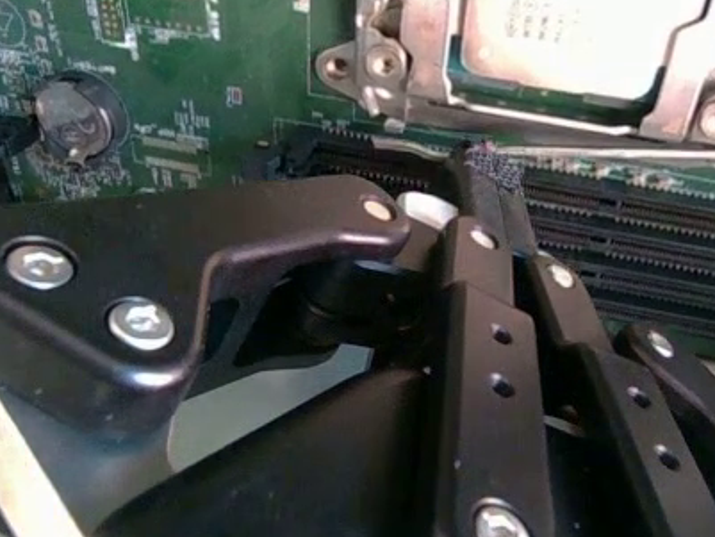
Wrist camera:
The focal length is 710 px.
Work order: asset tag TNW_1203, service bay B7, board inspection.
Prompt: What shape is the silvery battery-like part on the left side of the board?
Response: Round, like a coin

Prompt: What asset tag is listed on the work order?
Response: The asset tag listed is TNW_1203.

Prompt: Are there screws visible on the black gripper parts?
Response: Yes, several silver screws are visible on the black gripper parts.

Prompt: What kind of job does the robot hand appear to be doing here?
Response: Working on a computer circuit board

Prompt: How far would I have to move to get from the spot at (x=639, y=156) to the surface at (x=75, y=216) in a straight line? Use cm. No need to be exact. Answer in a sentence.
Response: That's roughly 11 cm.

